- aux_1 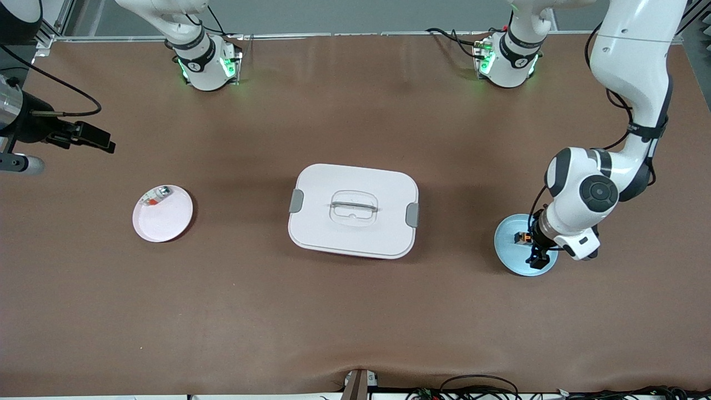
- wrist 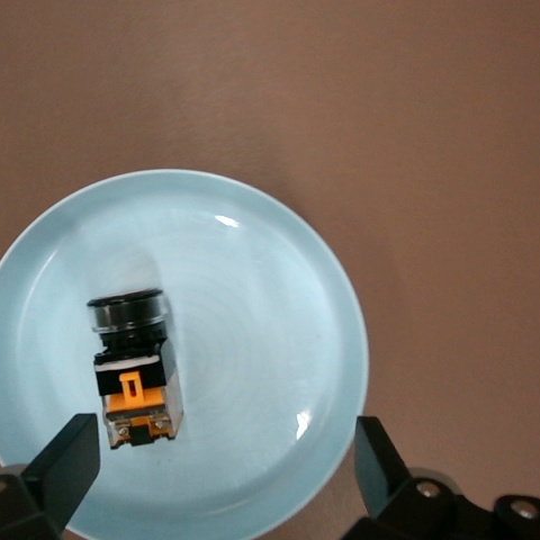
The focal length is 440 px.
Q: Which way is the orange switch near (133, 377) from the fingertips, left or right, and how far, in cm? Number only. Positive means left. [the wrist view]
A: +4.2
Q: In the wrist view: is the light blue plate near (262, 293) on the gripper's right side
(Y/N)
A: Y
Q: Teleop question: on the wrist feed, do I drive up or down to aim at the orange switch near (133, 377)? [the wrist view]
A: up
